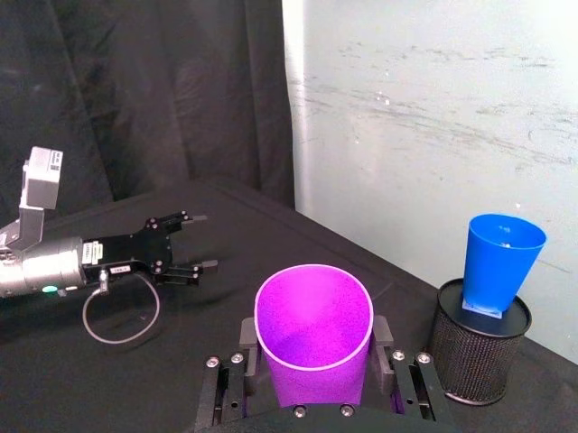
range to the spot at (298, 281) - 168 mm
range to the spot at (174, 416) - 360 mm
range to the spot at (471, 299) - 350 mm
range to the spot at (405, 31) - 710 mm
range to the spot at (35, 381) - 401 mm
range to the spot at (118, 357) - 426 mm
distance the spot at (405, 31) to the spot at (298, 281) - 716 mm
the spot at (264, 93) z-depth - 914 mm
